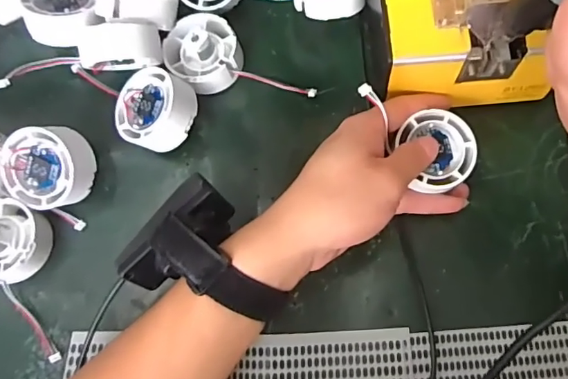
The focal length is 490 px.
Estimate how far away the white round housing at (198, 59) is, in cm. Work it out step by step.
Endpoints: (204, 13), (204, 95)
True span ≈ 6.1 cm
Span in pixels = 95 - 13 = 82 px
Distance from the camera = focal length × true span / span in pixels = 490 × 6.1 / 82 = 36.5 cm
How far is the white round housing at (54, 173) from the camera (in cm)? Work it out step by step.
Endpoints: (0, 168), (97, 168)
True span ≈ 6.6 cm
Span in pixels = 97 - 0 = 97 px
Distance from the camera = focal length × true span / span in pixels = 490 × 6.6 / 97 = 33.3 cm
